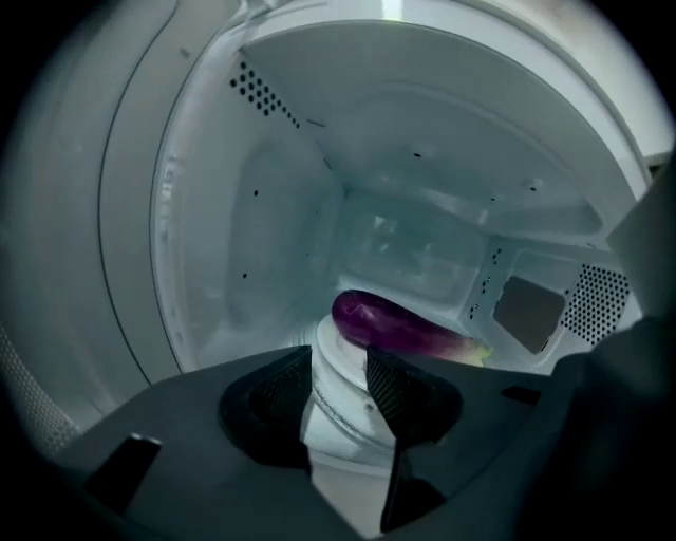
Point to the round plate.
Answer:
(341, 422)

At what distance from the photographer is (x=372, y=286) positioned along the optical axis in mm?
258

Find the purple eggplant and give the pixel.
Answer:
(396, 325)

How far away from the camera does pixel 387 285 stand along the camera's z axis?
255 millimetres

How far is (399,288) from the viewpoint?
0.249 meters

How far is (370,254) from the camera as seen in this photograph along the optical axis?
0.843ft
